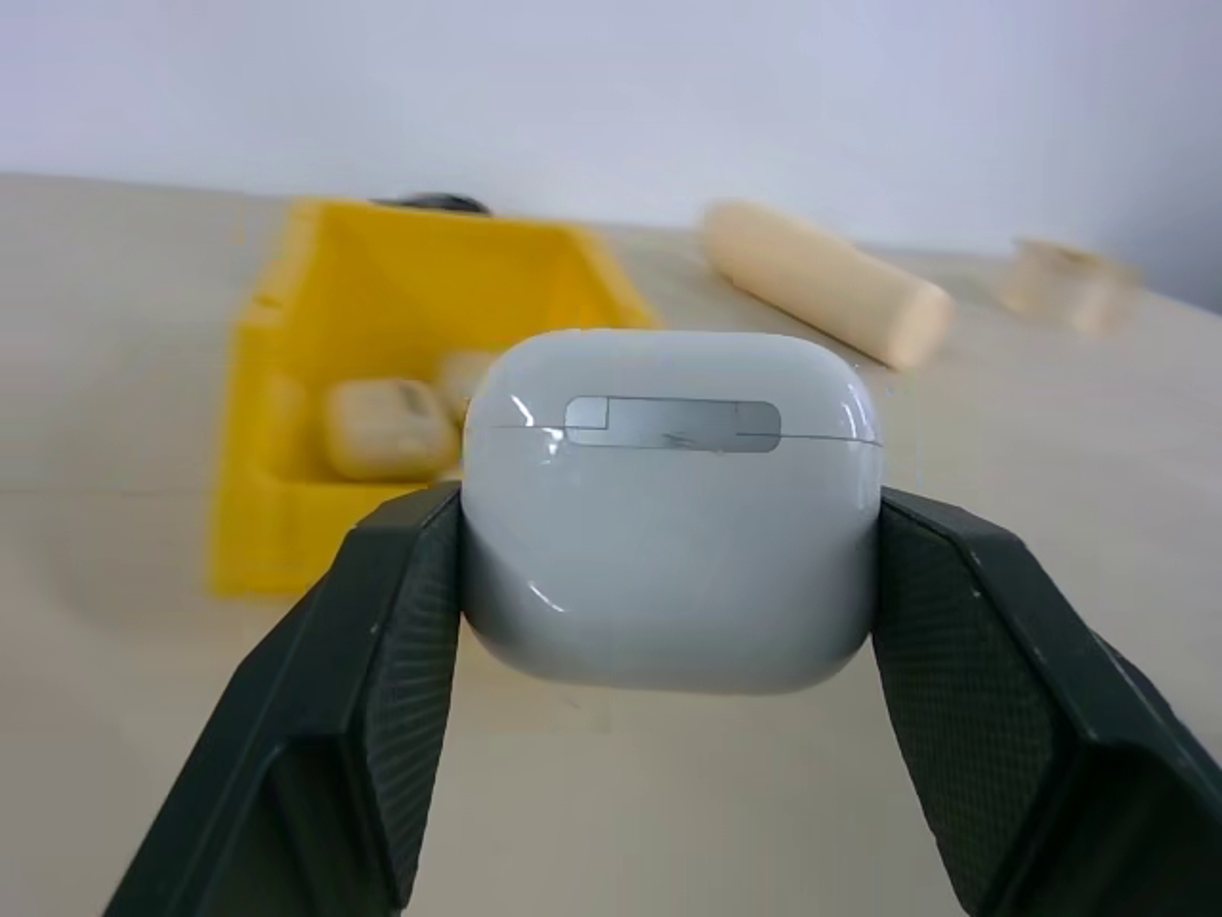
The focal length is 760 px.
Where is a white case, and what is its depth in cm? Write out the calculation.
Location: (673, 488)
Endpoints: (462, 503), (874, 518)
Size in pixels = √((874 - 462)² + (518 - 503)²) = 412 px
True size ≈ 4.9 cm
Depth = focal length · true size / size in pixels = 760 · 4.9 / 412 = 9.0 cm
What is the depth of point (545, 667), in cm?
8.9
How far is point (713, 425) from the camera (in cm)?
8.7
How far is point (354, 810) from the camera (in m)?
0.061
